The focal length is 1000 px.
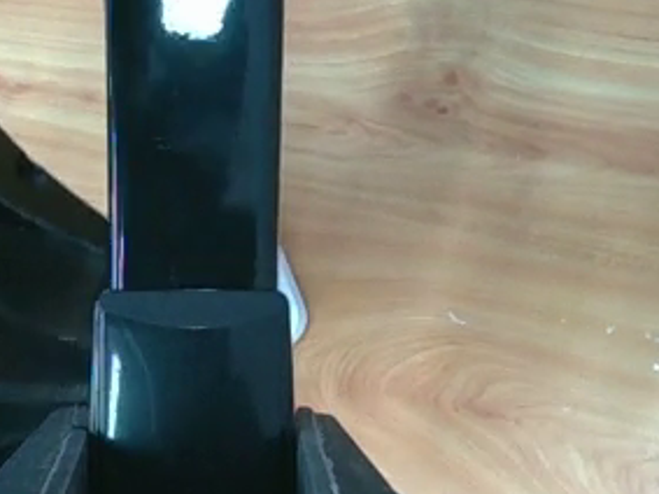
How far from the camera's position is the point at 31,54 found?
50.8cm

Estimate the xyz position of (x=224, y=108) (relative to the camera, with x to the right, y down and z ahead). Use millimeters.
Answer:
(-15, -19, 136)

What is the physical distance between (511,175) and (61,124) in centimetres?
24.0

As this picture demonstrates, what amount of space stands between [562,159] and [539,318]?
5.2cm

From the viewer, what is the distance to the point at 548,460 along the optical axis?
1.084 ft

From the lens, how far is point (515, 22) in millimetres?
358

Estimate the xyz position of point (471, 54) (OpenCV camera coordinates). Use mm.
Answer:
(48, -66, 366)

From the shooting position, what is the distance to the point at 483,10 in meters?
0.366

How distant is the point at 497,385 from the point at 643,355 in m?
0.048

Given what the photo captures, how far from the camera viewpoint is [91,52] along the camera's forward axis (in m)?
0.480

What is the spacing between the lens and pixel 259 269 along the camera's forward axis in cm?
13.6

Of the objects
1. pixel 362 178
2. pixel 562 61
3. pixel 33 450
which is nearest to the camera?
pixel 33 450

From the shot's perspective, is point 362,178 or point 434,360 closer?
point 434,360

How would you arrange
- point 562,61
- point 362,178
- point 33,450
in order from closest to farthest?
point 33,450, point 562,61, point 362,178

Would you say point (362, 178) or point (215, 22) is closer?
point (215, 22)

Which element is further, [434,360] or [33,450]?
[434,360]

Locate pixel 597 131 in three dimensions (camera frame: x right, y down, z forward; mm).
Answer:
(84, -36, 337)

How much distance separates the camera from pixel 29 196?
0.701 feet

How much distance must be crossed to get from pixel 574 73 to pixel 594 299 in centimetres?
7.4

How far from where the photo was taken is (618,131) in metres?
0.333

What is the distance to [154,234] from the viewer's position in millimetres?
133

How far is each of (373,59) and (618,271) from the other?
12.4 cm

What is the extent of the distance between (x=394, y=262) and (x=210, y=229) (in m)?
0.240
